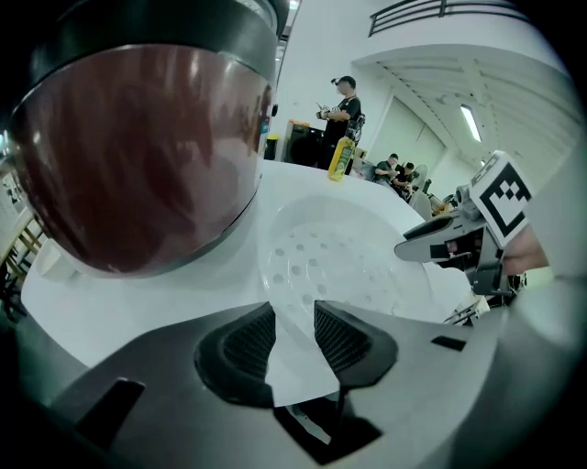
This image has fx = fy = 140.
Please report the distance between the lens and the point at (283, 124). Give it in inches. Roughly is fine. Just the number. 87
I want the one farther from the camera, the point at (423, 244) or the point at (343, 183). point at (343, 183)
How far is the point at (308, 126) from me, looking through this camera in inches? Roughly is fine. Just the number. 69
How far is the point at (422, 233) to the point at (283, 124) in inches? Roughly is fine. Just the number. 116
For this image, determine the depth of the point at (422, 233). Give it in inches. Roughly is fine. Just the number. 7
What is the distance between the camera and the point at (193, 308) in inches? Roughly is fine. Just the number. 4
